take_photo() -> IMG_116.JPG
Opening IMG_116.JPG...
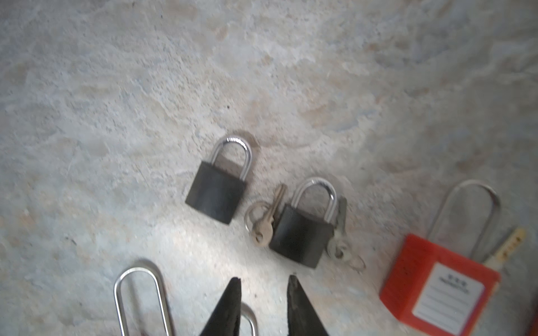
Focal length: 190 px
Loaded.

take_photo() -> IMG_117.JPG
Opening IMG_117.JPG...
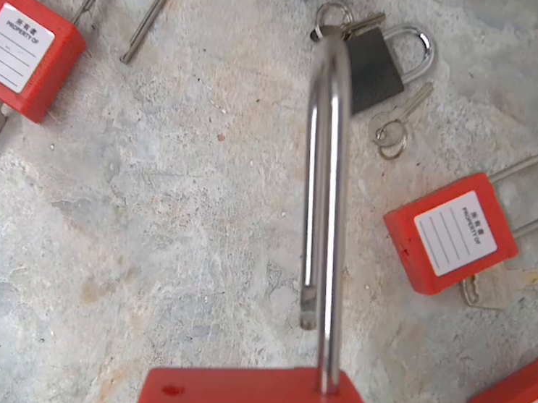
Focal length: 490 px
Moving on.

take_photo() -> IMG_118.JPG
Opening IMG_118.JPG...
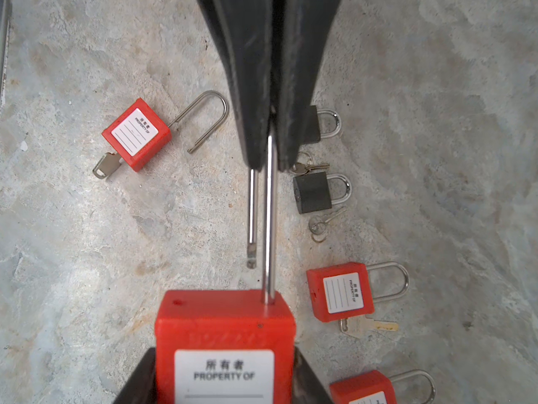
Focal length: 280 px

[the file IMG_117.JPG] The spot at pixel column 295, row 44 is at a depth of 24.7 centimetres.
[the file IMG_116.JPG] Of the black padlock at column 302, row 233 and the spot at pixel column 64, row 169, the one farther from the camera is the spot at pixel column 64, row 169.
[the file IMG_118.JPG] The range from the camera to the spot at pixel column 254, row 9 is 6.2 centimetres.
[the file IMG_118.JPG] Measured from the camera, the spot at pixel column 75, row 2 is 24.1 centimetres away.
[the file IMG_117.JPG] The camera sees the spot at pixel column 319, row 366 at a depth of 8.4 centimetres.
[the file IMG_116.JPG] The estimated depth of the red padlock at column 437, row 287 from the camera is 10.3 centimetres.
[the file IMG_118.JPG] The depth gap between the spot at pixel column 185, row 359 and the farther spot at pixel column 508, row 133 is 25.7 centimetres.
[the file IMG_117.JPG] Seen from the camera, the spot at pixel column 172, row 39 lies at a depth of 24.3 centimetres.
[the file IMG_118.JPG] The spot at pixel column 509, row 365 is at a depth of 30.3 centimetres.
